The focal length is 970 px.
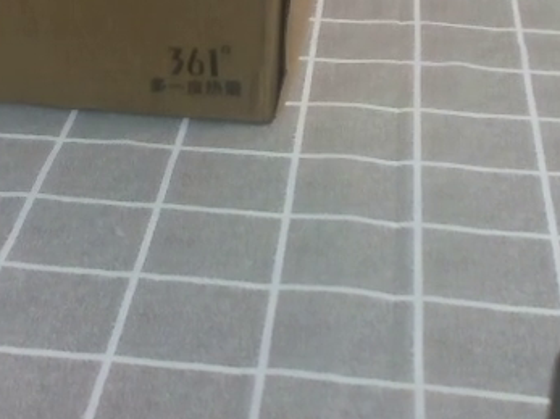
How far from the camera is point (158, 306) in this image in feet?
1.047

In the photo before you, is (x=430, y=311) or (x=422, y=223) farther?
(x=422, y=223)

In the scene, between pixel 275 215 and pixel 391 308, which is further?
pixel 275 215

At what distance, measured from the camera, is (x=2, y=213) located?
35.6cm

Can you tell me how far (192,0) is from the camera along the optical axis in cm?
37.0

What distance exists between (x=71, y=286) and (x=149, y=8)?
0.116 m

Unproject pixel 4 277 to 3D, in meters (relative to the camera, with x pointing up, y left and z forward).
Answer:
(-0.023, 0.094, 0.328)

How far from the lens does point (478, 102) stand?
42.2 centimetres

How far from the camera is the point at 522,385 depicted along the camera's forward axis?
29.6 cm

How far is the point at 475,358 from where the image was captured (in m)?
0.304

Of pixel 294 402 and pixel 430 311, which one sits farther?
pixel 430 311

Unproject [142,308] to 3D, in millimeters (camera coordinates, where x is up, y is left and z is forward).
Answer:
(-33, 45, 318)

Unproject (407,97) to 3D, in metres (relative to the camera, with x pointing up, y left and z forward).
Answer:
(0.049, -0.055, 0.425)

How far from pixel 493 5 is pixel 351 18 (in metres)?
0.073

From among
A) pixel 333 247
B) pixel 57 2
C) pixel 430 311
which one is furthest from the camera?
pixel 57 2

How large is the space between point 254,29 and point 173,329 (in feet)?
0.423

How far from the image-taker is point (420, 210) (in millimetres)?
363

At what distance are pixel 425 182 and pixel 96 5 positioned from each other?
14.4 centimetres

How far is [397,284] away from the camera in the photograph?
0.330 m

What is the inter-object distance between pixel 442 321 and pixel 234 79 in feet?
0.450

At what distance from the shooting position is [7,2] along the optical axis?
0.380 meters

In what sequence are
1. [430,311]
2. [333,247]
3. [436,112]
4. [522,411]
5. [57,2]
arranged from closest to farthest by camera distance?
1. [522,411]
2. [430,311]
3. [333,247]
4. [57,2]
5. [436,112]

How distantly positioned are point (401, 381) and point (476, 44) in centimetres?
21.9
